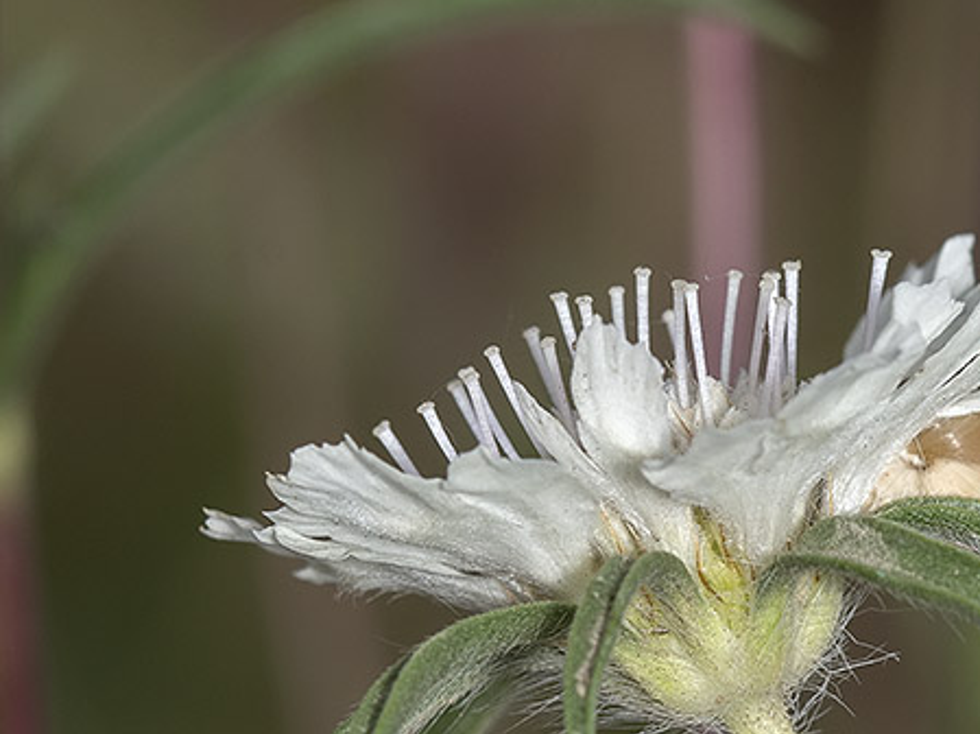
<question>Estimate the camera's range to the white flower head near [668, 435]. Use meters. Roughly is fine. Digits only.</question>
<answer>0.11</answer>
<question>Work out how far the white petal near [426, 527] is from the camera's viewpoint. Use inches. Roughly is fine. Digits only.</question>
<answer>4</answer>
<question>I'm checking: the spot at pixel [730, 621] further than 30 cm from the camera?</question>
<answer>Nope.</answer>
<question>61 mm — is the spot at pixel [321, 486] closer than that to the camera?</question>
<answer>Nope.</answer>
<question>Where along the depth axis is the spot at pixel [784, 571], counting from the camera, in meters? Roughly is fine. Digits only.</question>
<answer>0.11</answer>
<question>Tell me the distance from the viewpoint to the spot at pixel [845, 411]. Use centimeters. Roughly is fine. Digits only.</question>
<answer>10</answer>
